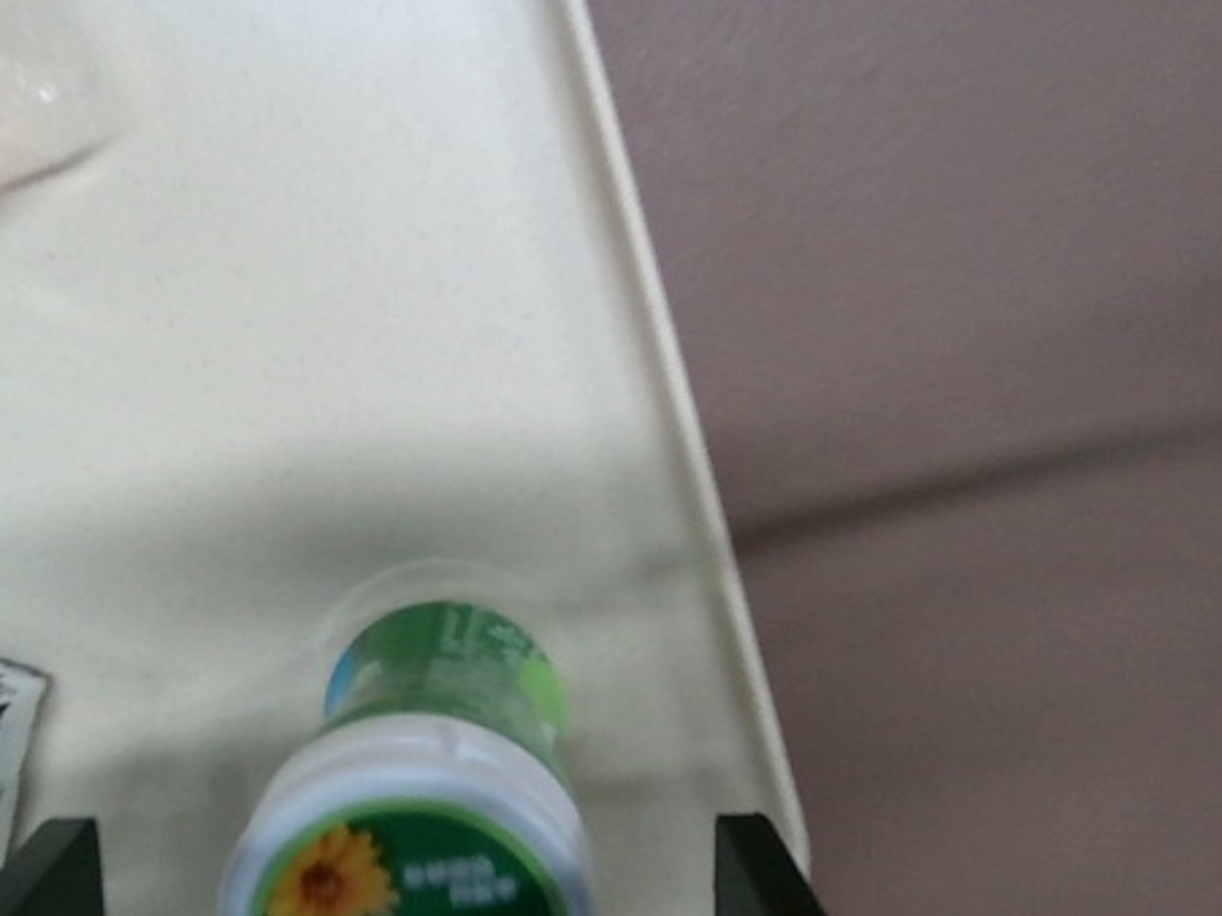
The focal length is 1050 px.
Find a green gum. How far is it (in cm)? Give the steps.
Position in the image: (410, 898)
Opposite edges: (227, 866), (587, 842)
Span in the image = √((587 - 227)² + (866 - 842)²) = 361 px
True span ≈ 5.1 cm
Depth = focal length · true span / span in the image = 1050 · 5.1 / 361 = 14.8 cm
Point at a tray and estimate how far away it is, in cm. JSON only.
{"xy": [367, 334], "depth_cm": 21.5}
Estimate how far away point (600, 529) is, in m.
0.22
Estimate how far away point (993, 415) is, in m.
0.22
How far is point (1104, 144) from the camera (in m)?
0.21
